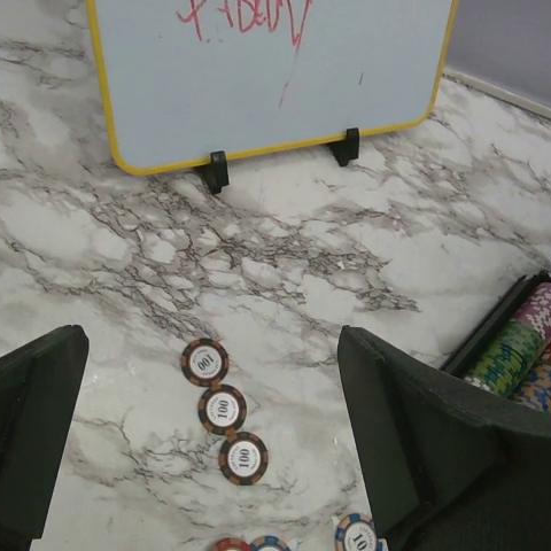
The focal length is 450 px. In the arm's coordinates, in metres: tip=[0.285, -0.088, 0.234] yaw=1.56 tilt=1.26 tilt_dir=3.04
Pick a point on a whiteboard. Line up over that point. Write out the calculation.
Whiteboard: pixel (235, 77)
Spot straight below the gripper: (144, 406)
Error right in the image ≈ 0.049 m
Error up in the image ≈ 0.263 m
Image right, in the arm's axes = (cos(yaw), sin(yaw)) = (cos(1.56), sin(1.56)) = (0.011, 1.000)
Image up, in the arm's axes = (-sin(yaw), cos(yaw)) = (-1.000, 0.011)
Move = error right × image right + error up × image up = 0.049 × (0.011, 1.000) + 0.263 × (-1.000, 0.011) = (-0.262, 0.052) m
Goal = tip + move = (0.285, -0.088) + (-0.262, 0.052) = (0.023, -0.036) m
Length of the move = √((-0.262)² + 0.052²) = 0.267 m
Lined up before moving (within 0.02 m)? 0.267 ≥ 0.02, so no
